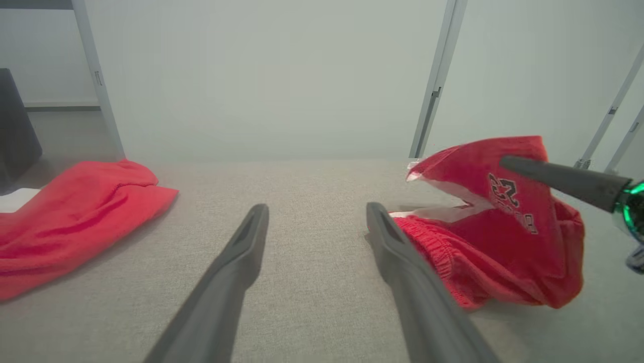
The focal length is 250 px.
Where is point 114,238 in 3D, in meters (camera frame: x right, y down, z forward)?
(-0.204, 0.047, 0.240)

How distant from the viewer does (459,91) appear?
84.9cm

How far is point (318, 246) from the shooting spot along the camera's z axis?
280mm

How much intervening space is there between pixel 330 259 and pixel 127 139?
2.404 feet

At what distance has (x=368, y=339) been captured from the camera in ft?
0.671

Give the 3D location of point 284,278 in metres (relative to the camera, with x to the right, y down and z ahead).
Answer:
(-0.036, 0.085, 0.242)

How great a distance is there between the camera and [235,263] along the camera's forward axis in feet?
0.239

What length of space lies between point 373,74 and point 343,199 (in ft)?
1.802

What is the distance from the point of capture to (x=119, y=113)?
2.138 ft

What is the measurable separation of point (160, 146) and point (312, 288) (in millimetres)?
702

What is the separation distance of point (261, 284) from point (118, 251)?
0.513ft

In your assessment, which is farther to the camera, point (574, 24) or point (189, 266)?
point (574, 24)

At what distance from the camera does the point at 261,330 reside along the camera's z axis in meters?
0.201

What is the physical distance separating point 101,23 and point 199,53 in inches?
8.67

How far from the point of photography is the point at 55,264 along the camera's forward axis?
204 mm

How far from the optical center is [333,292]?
0.235 meters

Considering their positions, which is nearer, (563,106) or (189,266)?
(189,266)

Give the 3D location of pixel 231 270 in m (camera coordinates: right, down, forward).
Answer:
(-0.026, 0.023, 0.071)

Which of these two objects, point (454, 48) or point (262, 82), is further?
point (454, 48)

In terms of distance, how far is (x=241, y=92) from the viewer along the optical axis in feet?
2.285

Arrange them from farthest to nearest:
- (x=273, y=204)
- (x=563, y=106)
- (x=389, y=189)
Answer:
(x=563, y=106) > (x=389, y=189) > (x=273, y=204)

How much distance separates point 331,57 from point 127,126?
0.600m

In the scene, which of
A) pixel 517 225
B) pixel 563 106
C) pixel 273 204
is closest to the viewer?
pixel 517 225
